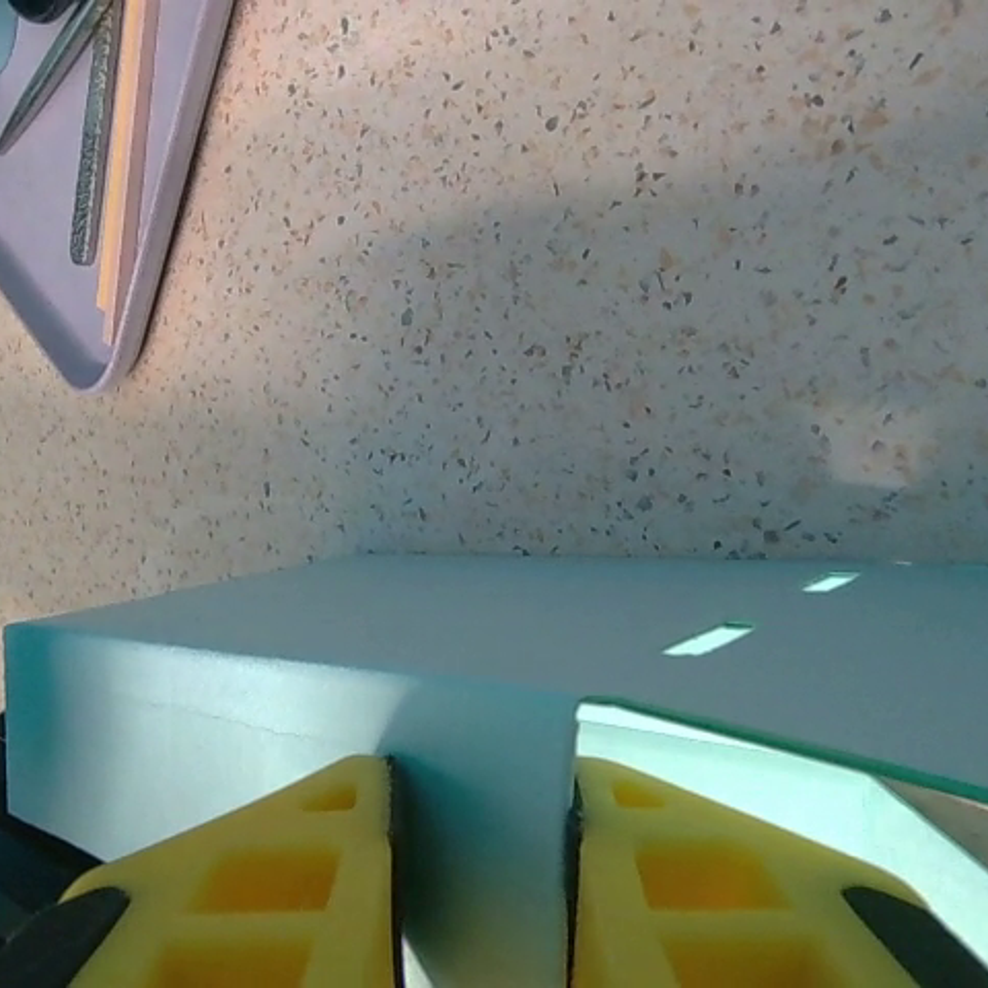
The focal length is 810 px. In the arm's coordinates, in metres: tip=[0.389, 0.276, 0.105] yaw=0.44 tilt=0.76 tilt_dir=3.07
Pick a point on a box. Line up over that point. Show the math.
Box: at (427, 669)
Going straight down, the gripper lands at: (482, 801)
Gap right in the picture ≈ -0.005 m
Gap up in the picture ≈ 0.016 m
Picture right, in the arm's axes = (cos(yaw), sin(yaw)) = (cos(0.44), sin(0.44)) = (0.905, 0.426)
Picture up, in the arm's axes = (-sin(yaw), cos(yaw)) = (-0.426, 0.905)
Move = gap right * picture right + gap up * picture up = -0.005 * (0.905, 0.426) + 0.016 * (-0.426, 0.905) = (-0.011, 0.012) m
Target = tip + move = (0.389, 0.276) + (-0.011, 0.012) = (0.378, 0.288) m
Distance to move = sqrt((-0.011)^2 + 0.012^2) = 0.016 m
Lined up already (within 0.02 m)? 0.016 < 0.02, so yes
